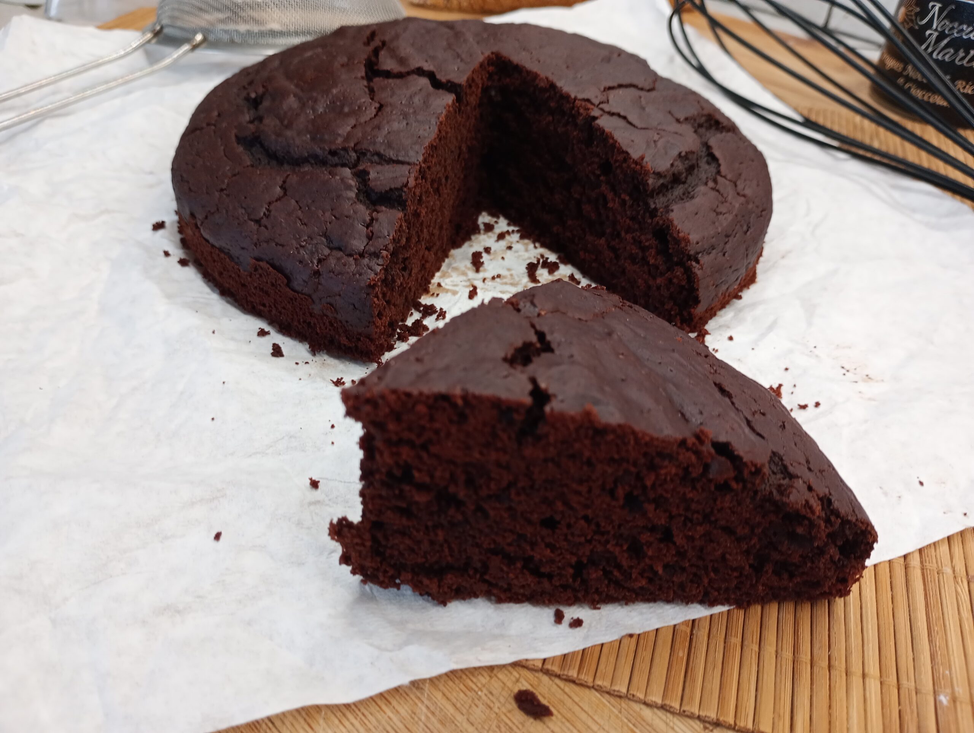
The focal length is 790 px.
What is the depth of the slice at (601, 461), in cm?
18.5
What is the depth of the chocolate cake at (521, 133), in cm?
29.4
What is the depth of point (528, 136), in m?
0.266
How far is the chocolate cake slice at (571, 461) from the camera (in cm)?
18.5
